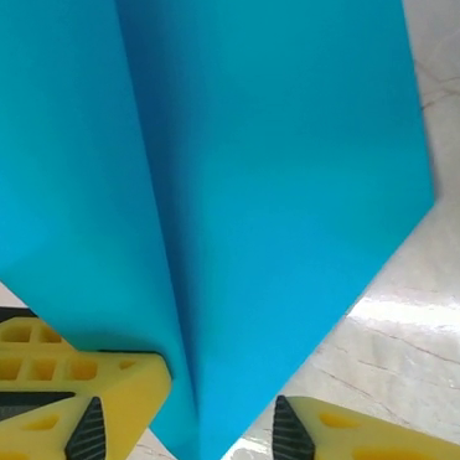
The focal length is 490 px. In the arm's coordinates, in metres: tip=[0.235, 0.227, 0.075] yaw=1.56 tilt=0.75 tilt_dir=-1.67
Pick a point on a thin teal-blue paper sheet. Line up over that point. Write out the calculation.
Thin teal-blue paper sheet: at (168, 137)
Where the gripper would land: (344, 294)
Offset right in the image ≈ -0.057 m
Offset up in the image ≈ 0.038 m
Image right, in the arm's axes = (cos(yaw), sin(yaw)) = (cos(1.56), sin(1.56)) = (0.011, 1.000)
Image up, in the arm's axes = (-sin(yaw), cos(yaw)) = (-1.000, 0.011)
Move = offset right · image right + offset up · image up = -0.057 · (0.011, 1.000) + 0.038 · (-1.000, 0.011) = (-0.039, -0.057) m
Target = tip + move = (0.235, 0.227) + (-0.039, -0.057) = (0.196, 0.170) m
Distance to move = √((-0.039)² + (-0.057)²) = 0.069 m
Lined up to begin with (within 0.02 m)? 0.069 ≥ 0.02, so no
